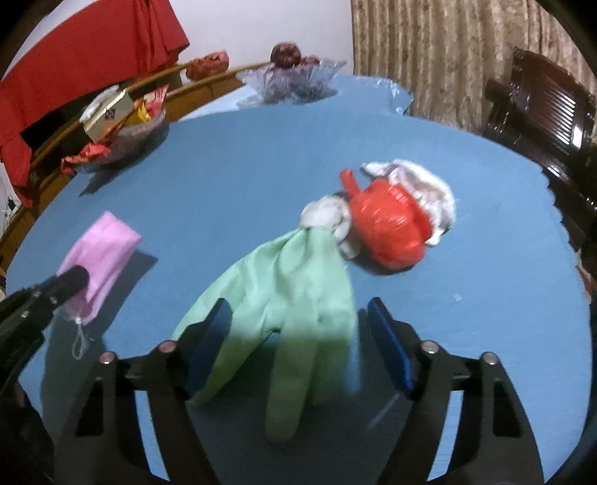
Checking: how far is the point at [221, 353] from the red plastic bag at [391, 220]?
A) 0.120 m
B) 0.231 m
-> A
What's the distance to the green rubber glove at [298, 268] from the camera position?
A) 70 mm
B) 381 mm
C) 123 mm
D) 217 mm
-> C
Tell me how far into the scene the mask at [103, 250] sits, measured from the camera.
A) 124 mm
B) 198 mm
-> A
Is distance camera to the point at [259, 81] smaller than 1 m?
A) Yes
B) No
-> A
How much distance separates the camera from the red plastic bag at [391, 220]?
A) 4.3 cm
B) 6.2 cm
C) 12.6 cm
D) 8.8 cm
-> C
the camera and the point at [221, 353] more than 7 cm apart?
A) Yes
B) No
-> A
